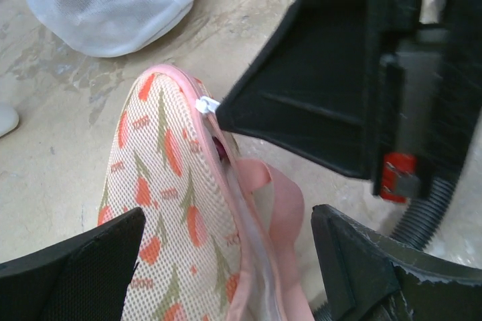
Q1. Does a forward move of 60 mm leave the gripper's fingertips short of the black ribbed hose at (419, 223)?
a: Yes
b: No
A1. b

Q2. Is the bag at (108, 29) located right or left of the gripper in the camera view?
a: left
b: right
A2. a

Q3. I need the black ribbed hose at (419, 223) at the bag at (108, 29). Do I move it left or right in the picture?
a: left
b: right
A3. a

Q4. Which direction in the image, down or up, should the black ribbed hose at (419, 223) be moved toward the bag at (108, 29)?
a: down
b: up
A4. b

